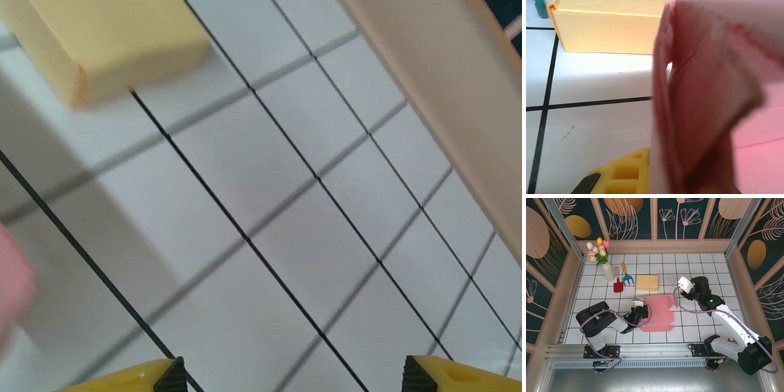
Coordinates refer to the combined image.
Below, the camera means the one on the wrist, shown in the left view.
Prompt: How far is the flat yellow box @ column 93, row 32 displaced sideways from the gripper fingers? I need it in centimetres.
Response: Left: 12.3 cm

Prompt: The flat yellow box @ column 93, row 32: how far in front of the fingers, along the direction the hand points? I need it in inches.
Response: 8.3 in

